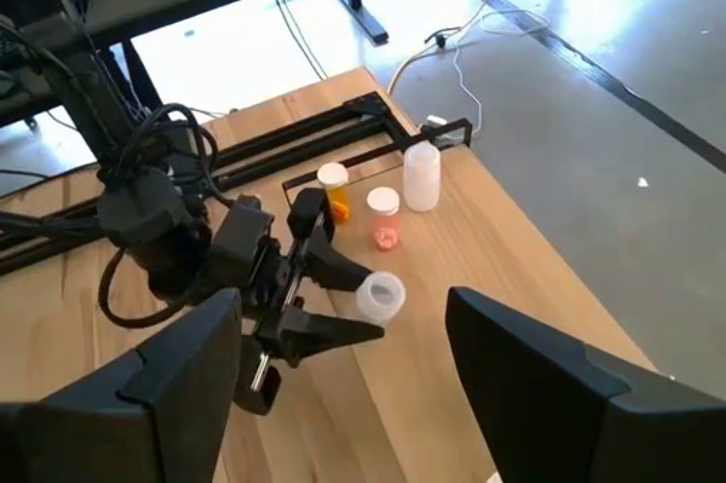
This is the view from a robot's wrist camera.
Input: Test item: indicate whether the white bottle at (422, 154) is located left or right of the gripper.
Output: Right.
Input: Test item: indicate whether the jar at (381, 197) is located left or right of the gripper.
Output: Right.
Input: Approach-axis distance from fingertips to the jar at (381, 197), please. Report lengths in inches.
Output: 11.6 in.
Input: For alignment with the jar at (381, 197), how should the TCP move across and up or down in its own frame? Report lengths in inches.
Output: Right 2.1 in, down 2.5 in.
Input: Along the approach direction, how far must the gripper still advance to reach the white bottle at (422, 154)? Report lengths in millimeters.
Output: 312 mm.
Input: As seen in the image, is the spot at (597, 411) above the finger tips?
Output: No.
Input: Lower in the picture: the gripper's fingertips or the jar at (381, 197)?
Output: The gripper's fingertips.
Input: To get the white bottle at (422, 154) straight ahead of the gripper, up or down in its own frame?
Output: Down.
